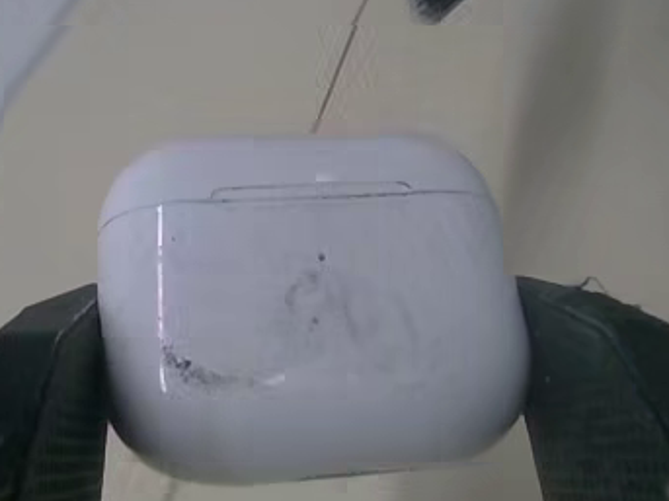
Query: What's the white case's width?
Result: about 1.9 inches
